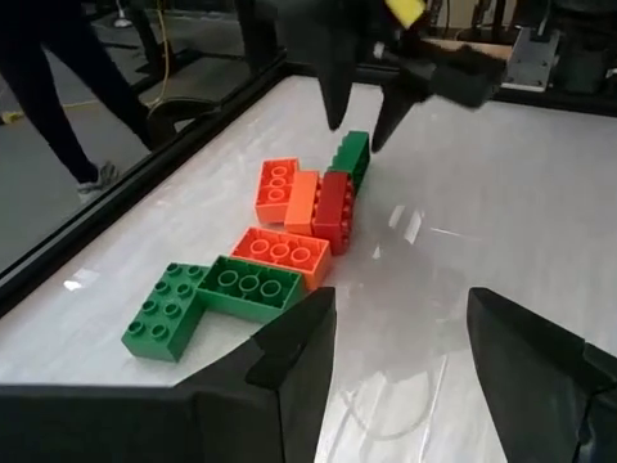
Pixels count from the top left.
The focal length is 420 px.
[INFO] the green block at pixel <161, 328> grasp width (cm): 3.5
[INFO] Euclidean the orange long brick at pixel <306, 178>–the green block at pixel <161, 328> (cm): 15.4
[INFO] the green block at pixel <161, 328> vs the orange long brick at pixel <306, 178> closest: green block
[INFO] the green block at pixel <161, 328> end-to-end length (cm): 6.5
